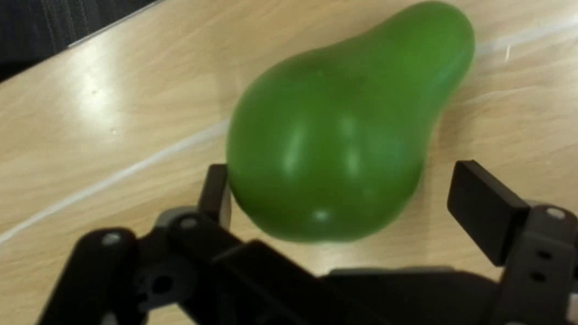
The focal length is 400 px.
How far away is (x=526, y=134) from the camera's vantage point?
164 millimetres

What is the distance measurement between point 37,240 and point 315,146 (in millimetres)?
171

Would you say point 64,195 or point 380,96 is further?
point 64,195

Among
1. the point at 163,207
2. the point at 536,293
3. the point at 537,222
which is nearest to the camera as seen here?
the point at 536,293

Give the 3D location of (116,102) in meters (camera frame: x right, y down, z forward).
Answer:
(-0.079, -0.027, 0.182)

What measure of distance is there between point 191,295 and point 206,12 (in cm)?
11.5

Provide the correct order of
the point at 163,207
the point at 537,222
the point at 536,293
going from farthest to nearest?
the point at 163,207
the point at 537,222
the point at 536,293

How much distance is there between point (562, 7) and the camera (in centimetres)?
15.1

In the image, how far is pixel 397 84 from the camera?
12.9 centimetres

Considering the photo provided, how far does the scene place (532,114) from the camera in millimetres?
162

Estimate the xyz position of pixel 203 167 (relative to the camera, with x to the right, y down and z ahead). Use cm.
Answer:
(-4.0, 0.3, 18.6)

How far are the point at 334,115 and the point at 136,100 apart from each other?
0.341ft

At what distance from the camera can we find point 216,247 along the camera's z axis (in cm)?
9.8

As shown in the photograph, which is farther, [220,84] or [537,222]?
[220,84]

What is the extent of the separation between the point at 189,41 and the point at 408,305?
0.137m

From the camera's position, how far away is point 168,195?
192 millimetres

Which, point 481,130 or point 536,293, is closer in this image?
point 536,293

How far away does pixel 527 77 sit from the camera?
0.158m

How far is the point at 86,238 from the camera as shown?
0.100 metres

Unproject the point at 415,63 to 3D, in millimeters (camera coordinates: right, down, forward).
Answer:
(43, -33, 136)

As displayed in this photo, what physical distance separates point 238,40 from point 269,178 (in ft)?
0.241

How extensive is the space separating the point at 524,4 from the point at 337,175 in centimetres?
10.2

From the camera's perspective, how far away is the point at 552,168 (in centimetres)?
16.7
